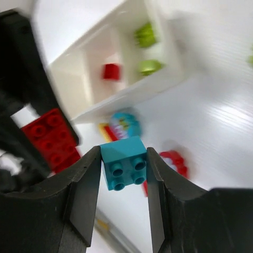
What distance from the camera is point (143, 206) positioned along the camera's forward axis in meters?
0.401

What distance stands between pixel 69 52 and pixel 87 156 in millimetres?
345

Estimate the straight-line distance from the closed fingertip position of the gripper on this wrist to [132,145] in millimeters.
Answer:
8

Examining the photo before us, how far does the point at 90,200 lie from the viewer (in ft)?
0.354

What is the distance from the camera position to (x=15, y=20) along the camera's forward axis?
0.528 ft

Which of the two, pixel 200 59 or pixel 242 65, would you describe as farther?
pixel 200 59

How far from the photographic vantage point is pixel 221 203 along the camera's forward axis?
3.2cm

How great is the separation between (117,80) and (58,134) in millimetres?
262

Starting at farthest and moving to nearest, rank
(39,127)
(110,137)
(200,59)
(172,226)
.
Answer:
(110,137) → (200,59) → (39,127) → (172,226)

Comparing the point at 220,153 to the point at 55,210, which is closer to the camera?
the point at 55,210

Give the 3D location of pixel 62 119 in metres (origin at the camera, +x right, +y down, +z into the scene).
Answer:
(-0.058, -0.006, 0.188)

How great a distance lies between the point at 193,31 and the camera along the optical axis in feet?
1.115

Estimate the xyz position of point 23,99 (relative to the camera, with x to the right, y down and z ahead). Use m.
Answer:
(-0.109, -0.029, 0.220)

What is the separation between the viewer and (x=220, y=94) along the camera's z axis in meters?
0.314

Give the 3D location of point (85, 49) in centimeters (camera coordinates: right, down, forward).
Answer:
(-8.2, -15.3, 41.4)

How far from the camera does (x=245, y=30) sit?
0.291 meters

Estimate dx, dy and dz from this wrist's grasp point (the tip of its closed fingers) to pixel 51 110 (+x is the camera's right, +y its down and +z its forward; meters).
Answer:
(-0.064, -0.032, 0.035)

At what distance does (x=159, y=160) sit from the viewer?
112 mm

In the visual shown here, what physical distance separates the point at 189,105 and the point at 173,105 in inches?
1.18

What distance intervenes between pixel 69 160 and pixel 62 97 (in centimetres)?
28.1

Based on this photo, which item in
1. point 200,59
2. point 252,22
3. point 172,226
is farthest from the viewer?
point 200,59

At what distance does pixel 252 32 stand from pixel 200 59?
78 millimetres

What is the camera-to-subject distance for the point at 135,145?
0.491 feet

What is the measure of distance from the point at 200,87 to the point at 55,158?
25.1 centimetres

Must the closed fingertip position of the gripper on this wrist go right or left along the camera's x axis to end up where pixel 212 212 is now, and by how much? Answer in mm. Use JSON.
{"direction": "right", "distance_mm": 16}

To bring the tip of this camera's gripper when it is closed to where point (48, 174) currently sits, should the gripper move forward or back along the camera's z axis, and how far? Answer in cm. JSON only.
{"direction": "forward", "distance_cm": 3.7}
